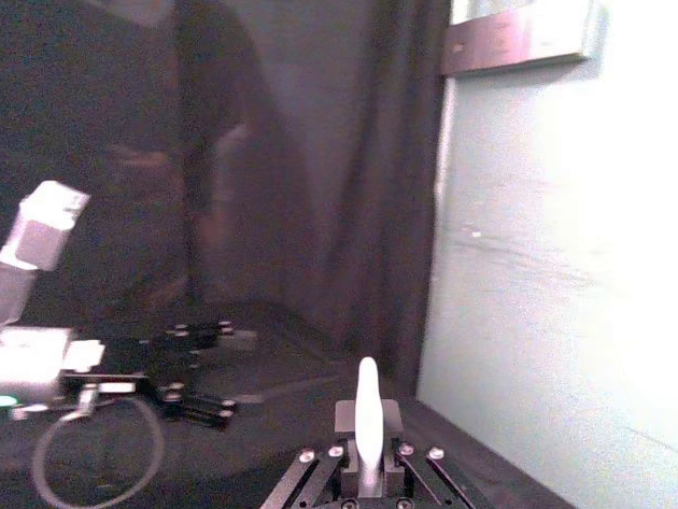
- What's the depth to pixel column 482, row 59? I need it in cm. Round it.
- Close to 76 cm.
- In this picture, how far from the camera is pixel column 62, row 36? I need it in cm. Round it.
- It's roughly 65 cm from the lens.
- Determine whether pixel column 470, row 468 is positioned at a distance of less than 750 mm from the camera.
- Yep.
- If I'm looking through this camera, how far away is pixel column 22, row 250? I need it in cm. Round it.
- Maybe 26 cm.
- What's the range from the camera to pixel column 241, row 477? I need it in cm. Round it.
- That's 40 cm.
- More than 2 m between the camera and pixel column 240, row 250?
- Nope.
